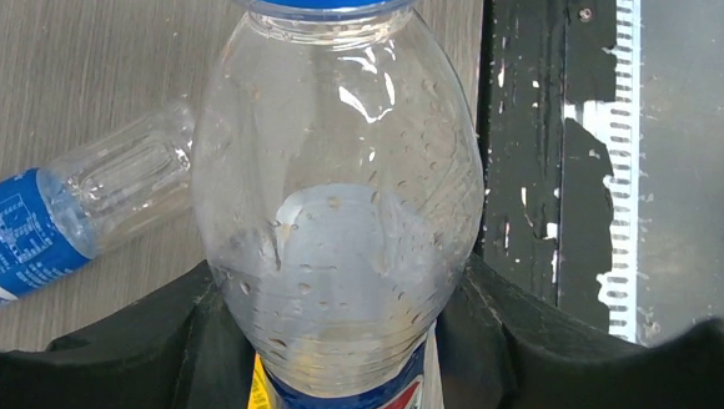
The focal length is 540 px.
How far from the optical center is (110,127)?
362 millimetres

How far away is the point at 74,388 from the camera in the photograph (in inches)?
1.91

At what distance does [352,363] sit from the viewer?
104mm

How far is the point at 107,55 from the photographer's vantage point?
364 millimetres

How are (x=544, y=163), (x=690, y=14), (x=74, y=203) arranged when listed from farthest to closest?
(x=690, y=14) > (x=544, y=163) > (x=74, y=203)

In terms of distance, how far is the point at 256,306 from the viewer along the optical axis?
9.6cm

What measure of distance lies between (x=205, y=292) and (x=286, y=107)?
39 millimetres

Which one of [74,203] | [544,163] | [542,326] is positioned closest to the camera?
[542,326]

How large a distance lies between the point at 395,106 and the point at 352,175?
0.012 meters

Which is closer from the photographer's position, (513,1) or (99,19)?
(99,19)

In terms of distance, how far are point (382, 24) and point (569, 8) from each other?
1.343 feet

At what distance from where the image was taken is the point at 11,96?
351 millimetres

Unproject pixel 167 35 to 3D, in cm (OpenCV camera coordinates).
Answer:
(-13.7, -12.0, 37.2)

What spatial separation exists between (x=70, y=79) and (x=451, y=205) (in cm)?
34.9

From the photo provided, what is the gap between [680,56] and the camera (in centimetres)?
44.4

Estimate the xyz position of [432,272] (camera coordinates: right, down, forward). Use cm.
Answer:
(1.3, 1.2, 9.9)

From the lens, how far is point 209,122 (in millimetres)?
90

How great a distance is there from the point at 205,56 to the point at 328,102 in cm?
32.8

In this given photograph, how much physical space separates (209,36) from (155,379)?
0.352 meters

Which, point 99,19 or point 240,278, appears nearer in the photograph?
point 240,278

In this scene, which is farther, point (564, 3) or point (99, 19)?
point (564, 3)

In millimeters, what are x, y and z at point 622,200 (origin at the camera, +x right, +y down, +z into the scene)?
(204, -4, 425)

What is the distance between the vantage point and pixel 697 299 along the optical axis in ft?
1.411
